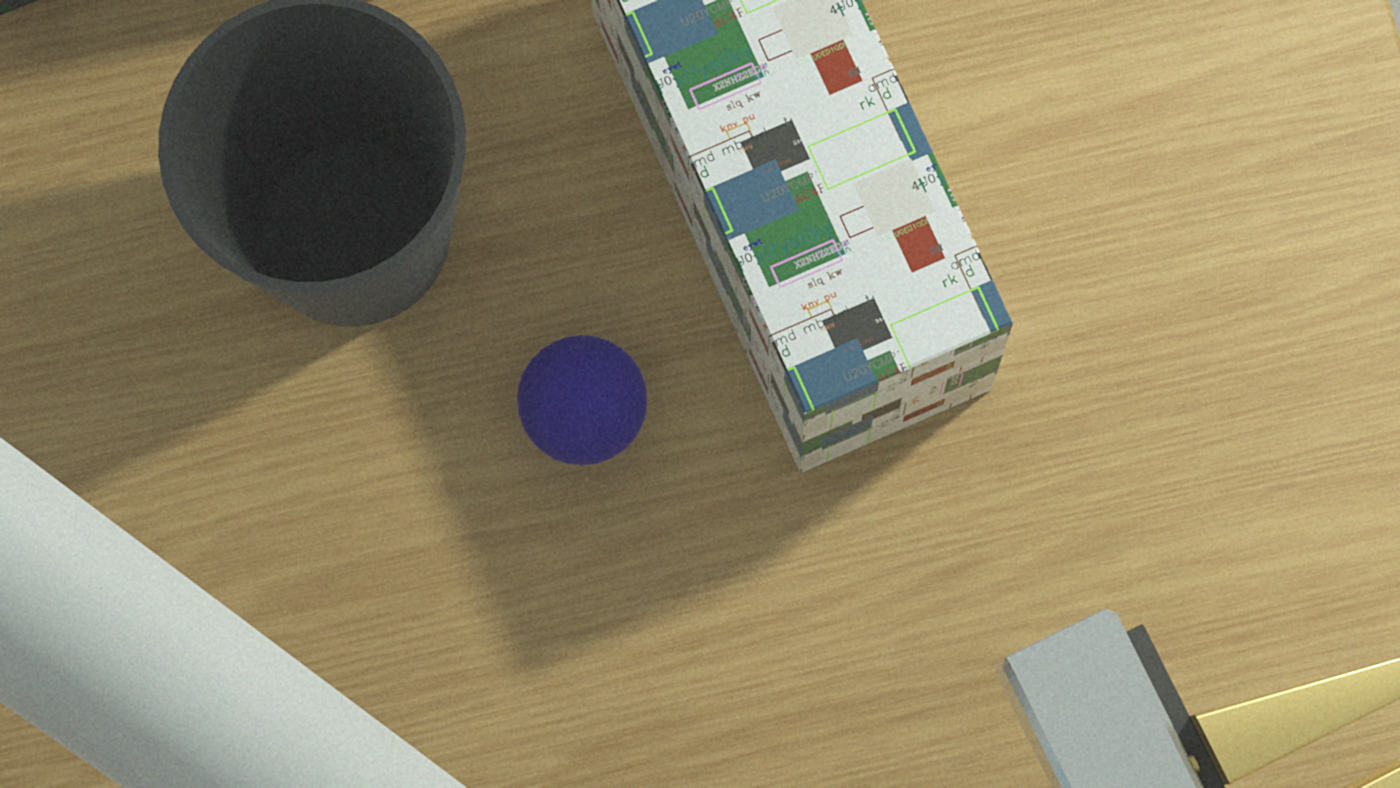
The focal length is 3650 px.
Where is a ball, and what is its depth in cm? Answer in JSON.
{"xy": [582, 400], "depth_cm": 109.4}
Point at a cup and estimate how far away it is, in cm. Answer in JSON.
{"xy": [317, 156], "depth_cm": 114.6}
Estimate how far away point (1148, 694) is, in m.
0.992
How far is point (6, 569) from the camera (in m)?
0.827
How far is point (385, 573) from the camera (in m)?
1.125
